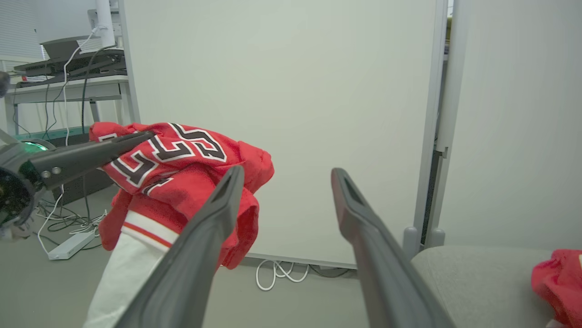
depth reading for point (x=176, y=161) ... 17.1 centimetres.
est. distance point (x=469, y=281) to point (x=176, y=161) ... 46.0 centimetres.
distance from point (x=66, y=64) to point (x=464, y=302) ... 155.2 centimetres.
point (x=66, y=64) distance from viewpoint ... 94.8 centimetres.
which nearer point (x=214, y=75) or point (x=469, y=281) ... Point (x=469, y=281).
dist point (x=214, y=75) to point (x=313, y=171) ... 44.7 centimetres.
